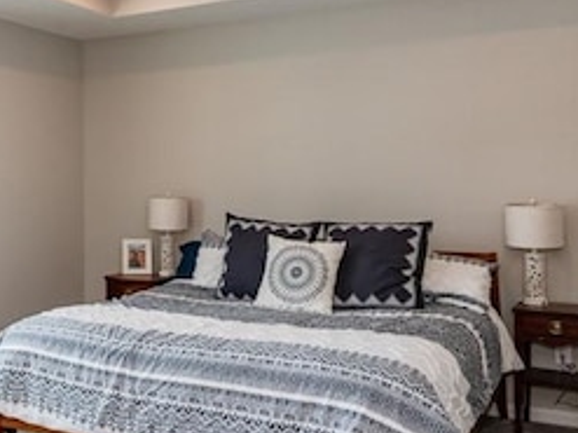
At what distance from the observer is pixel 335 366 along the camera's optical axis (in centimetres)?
292

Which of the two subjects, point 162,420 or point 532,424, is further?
point 532,424

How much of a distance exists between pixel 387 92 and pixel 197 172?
1.35m

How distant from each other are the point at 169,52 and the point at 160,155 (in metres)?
0.71

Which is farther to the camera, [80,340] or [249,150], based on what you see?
[249,150]

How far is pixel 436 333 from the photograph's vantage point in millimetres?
3508

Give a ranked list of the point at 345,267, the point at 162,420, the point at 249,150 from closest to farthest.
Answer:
the point at 162,420
the point at 345,267
the point at 249,150

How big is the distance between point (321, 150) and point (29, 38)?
2.06 meters

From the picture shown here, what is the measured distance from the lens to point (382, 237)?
4255mm

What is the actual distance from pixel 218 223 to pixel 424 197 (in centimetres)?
134

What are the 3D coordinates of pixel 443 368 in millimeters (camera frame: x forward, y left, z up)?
(3154, -562, -575)

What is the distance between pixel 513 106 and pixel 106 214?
2.78 metres

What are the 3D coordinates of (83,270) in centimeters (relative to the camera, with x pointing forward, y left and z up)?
(564, 152, -40)

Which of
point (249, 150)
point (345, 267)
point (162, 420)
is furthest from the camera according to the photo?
point (249, 150)

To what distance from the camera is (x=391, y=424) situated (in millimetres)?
2760

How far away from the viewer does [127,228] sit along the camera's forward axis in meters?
5.56

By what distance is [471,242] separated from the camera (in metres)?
4.69

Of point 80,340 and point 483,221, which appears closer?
point 80,340

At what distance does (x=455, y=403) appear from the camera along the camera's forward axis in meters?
3.13

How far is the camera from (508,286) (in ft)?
15.2

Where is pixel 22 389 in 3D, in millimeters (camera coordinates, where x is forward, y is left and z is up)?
(3297, 1160, -756)

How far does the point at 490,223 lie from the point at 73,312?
238 centimetres

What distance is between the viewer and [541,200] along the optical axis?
455cm
